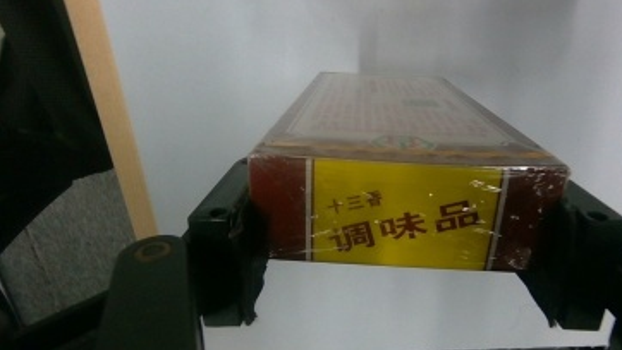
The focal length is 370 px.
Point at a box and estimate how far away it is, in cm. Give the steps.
Pixel: (399, 181)
Endpoints: (249, 163), (565, 179)
Size in pixels = √((565 − 249)² + (179 − 163)²) = 316 px
Physical size ≈ 6.0 cm
Distance = focal length × physical size ÷ size in pixels = 370 × 6.0 ÷ 316 = 7.0 cm
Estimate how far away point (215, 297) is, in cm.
7.3
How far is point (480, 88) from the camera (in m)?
0.239
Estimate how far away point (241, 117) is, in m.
0.250
